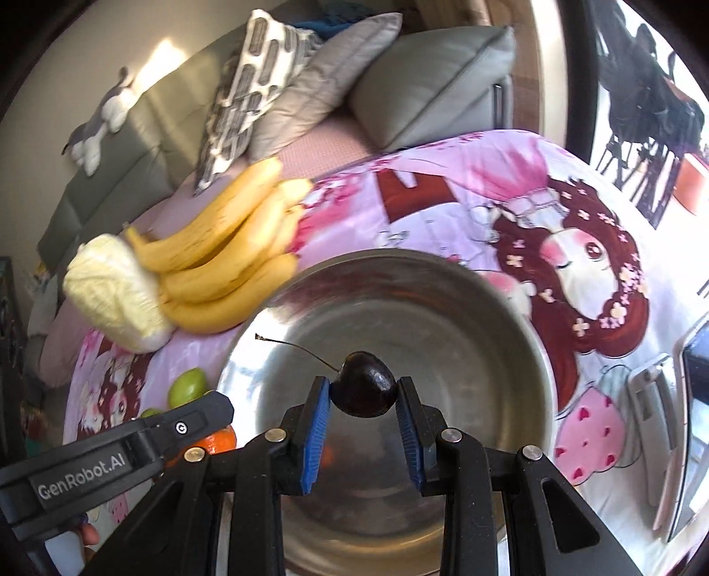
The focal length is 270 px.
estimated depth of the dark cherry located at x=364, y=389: 11 cm
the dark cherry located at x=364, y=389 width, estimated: 3 cm
